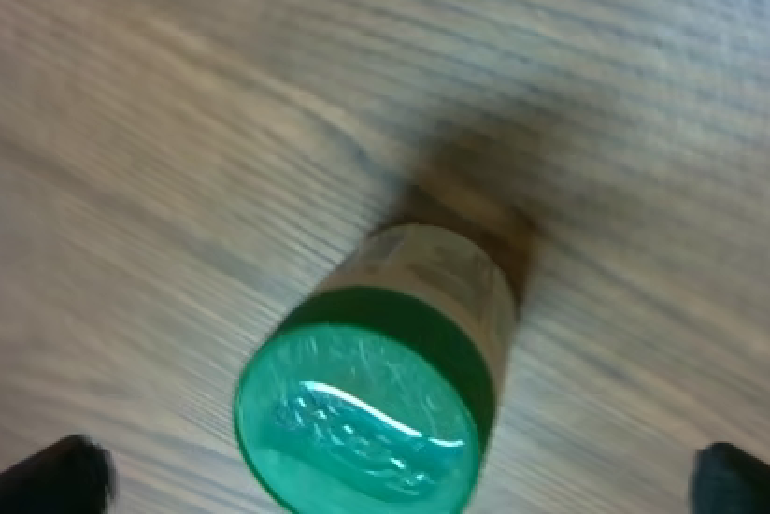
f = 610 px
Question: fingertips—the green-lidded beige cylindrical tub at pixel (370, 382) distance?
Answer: Estimated at 4.9 cm.

